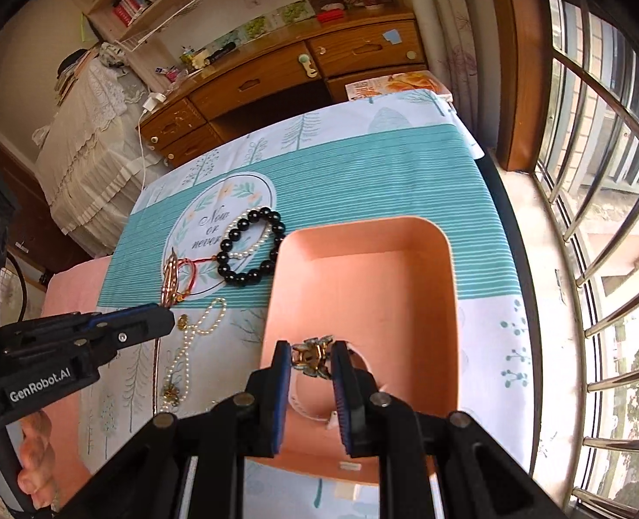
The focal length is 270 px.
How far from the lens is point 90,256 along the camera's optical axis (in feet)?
5.868

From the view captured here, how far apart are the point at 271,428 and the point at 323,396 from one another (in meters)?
0.130

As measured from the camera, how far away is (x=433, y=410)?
15.0 centimetres

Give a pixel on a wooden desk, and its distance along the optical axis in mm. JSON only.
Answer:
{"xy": [291, 76], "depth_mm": 726}

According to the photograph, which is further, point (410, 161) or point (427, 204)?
point (410, 161)

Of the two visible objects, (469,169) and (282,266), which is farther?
(469,169)

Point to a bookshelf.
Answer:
(135, 7)

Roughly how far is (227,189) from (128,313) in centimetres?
28.6

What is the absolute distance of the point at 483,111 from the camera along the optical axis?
64.5 cm

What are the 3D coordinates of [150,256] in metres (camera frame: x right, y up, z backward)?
(-0.280, 0.010, -0.378)

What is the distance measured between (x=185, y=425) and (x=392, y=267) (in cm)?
19.0

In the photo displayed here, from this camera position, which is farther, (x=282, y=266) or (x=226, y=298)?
(x=226, y=298)

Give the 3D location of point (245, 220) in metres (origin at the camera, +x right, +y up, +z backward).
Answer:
(-0.085, 0.046, -0.295)

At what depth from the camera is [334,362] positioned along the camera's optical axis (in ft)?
0.346

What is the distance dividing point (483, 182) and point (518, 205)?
493 mm

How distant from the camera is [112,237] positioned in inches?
57.24

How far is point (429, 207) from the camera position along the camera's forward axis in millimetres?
234

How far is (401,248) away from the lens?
217 millimetres

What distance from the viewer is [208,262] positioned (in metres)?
0.308
